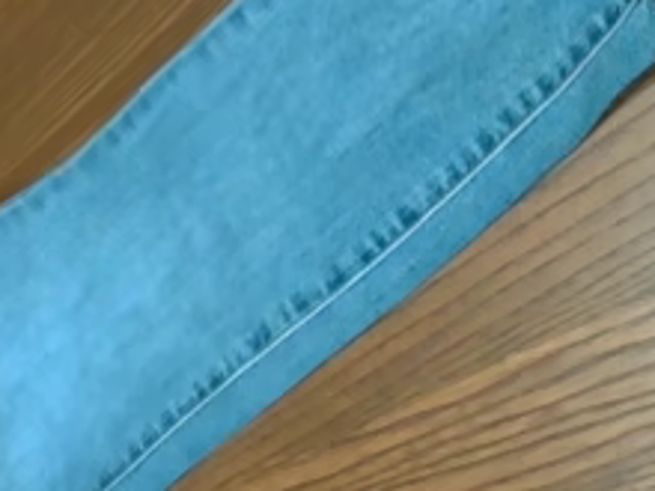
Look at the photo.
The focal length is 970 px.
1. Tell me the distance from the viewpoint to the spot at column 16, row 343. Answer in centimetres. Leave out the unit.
55.9
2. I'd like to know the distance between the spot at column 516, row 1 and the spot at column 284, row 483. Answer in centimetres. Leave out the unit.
23.7
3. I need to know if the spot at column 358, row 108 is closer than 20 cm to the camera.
No
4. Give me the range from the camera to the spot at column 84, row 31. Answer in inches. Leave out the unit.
20.5
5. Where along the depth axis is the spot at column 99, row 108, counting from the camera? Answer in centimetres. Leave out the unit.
51.4
